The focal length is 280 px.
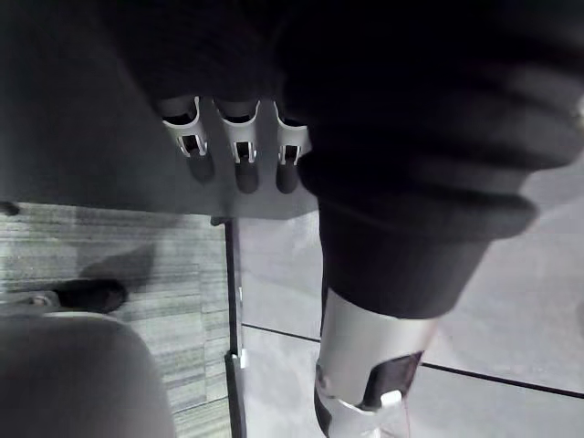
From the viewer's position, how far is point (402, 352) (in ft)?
0.281

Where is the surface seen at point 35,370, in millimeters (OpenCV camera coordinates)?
(-108, 58, 110)

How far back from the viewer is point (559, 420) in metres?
0.253

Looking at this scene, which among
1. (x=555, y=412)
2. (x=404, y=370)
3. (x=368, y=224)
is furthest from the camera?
(x=555, y=412)

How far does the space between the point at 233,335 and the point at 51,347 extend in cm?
67.3

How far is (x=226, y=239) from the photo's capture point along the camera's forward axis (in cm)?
77.3

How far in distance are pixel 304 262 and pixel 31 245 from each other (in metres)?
0.522

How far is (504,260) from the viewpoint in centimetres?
29.0

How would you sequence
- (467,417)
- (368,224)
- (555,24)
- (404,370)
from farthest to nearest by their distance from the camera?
1. (467,417)
2. (404,370)
3. (368,224)
4. (555,24)

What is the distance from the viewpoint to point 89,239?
575 millimetres

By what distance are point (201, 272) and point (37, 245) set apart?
0.324 metres

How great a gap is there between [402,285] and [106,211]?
0.700 m

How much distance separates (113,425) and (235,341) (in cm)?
68.6

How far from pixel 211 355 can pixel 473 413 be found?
59.3 cm

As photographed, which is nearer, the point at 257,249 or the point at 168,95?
the point at 168,95

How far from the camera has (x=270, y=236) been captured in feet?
2.161

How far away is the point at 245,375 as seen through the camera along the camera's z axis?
0.749 m

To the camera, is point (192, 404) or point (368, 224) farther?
point (192, 404)

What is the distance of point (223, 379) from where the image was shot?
71.6cm

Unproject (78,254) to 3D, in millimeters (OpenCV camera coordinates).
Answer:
(-451, 55, 560)

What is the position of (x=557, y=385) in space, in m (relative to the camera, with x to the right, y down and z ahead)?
(0.248, 0.152, 0.259)

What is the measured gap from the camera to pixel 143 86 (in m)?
0.072

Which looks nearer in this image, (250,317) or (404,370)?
(404,370)
